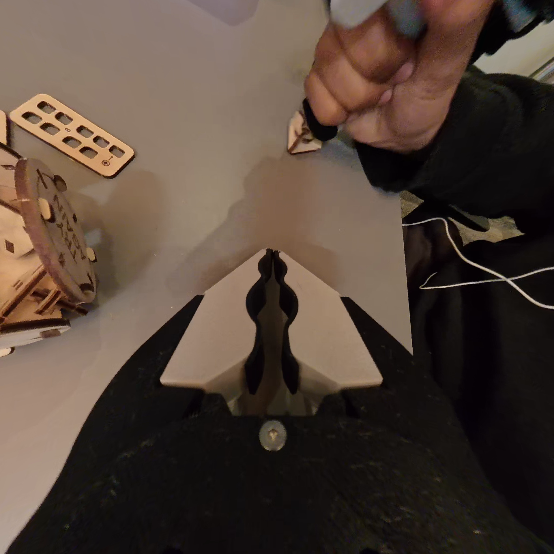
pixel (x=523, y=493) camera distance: 17.2cm.
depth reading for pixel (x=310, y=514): 4.0cm.
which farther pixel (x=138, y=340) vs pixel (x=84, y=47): Pixel (x=84, y=47).
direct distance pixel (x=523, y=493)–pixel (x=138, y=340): 28.8cm.
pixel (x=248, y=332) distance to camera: 8.0cm.
